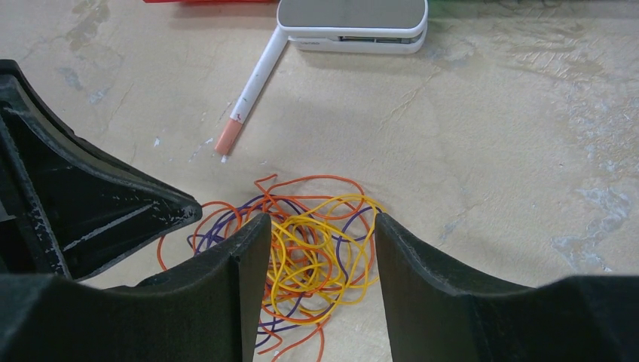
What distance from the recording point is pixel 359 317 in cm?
24.4

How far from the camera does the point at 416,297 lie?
82mm

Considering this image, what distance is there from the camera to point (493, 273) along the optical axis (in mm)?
224

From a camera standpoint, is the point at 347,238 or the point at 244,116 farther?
the point at 244,116

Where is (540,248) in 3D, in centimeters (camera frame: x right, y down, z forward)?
(14.4, 4.2, 21.8)

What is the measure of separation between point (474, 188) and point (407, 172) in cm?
4.8

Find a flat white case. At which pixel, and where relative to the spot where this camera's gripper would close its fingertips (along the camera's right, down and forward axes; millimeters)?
[352,23], offset (20, -125, 70)

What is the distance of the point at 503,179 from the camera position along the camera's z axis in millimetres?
226

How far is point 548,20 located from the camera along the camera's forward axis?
22.5cm

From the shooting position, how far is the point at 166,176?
29.2cm

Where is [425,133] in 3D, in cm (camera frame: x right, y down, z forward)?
(7.3, -3.9, 24.1)

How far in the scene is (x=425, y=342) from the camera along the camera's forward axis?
7.5 cm

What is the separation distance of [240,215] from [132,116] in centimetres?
14.7

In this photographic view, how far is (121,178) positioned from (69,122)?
0.225 meters

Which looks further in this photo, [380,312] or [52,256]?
[380,312]

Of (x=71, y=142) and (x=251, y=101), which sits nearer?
(x=71, y=142)

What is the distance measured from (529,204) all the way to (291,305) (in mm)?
187

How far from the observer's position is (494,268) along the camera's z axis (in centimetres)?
22.4
